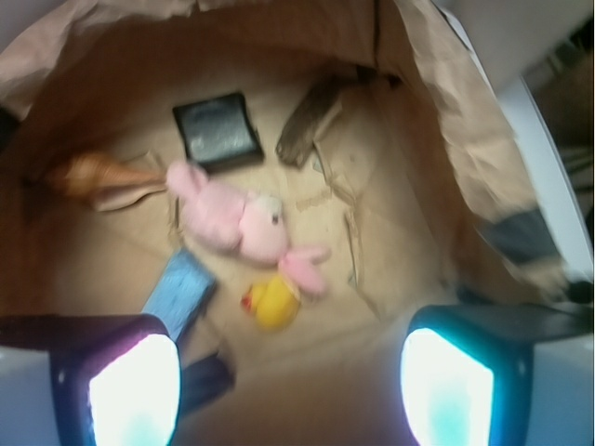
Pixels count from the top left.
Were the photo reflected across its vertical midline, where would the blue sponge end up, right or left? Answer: Right.
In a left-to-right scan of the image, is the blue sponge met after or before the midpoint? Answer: Before.
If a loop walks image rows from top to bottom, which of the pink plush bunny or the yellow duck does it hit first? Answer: The pink plush bunny.
